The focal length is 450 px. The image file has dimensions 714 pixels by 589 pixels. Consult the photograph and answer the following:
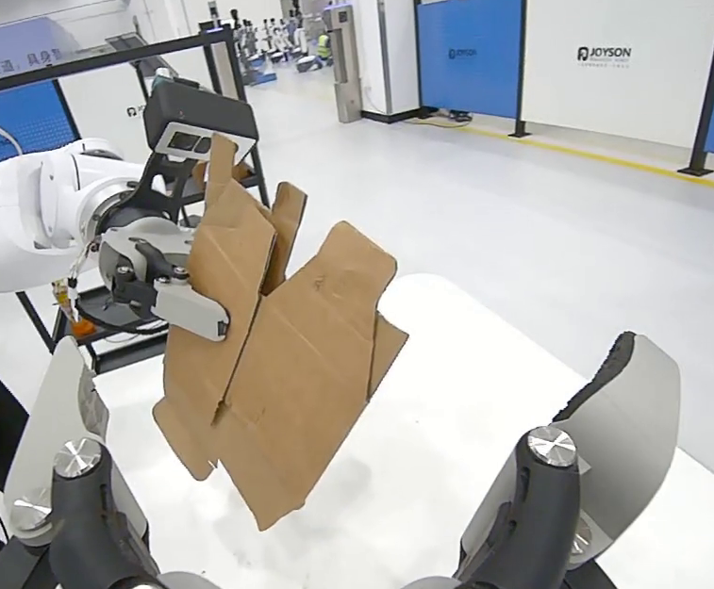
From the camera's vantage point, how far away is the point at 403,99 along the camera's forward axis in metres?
4.394

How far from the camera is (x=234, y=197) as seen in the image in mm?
253

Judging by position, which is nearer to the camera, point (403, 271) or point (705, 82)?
point (403, 271)

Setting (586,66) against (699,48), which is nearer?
(699,48)

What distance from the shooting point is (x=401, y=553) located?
1.180 feet

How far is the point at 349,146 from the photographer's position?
4.048 m

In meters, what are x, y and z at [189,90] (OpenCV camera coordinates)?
(-0.106, -0.124, 0.271)

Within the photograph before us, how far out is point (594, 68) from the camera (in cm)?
302.2

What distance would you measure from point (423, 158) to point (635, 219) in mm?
1661

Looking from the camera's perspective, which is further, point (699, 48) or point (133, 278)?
point (699, 48)

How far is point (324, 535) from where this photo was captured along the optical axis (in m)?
0.381

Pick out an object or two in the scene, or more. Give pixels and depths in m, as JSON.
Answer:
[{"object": "carton", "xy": [287, 353], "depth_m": 0.228}]

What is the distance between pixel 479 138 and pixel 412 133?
690 millimetres

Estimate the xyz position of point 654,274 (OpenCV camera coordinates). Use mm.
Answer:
(1167, -75, 1828)

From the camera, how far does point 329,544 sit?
1.224ft

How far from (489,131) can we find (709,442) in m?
3.265

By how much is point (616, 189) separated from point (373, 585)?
2753 millimetres

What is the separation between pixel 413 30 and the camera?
4.153m
